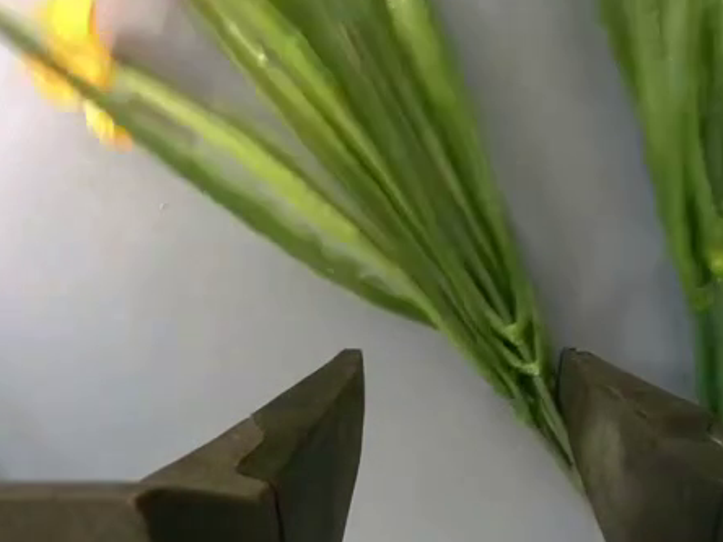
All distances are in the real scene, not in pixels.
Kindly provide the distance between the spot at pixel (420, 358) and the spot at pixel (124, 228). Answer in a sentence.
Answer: The distance of the spot at pixel (420, 358) from the spot at pixel (124, 228) is about 9 centimetres.
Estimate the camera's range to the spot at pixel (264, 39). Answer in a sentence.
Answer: The estimated depth of the spot at pixel (264, 39) from the camera is 11 centimetres.
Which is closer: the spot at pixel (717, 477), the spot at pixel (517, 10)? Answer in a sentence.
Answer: When the spot at pixel (717, 477) and the spot at pixel (517, 10) are compared by distance to the camera, the closer is the spot at pixel (717, 477).
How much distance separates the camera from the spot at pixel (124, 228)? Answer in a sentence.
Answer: In this image, the depth of the spot at pixel (124, 228) is roughly 15 centimetres.
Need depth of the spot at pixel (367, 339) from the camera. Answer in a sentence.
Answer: The range from the camera to the spot at pixel (367, 339) is 13 centimetres.
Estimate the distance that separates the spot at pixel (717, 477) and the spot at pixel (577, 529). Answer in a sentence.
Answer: The straight-line distance between the spot at pixel (717, 477) and the spot at pixel (577, 529) is 7 centimetres.
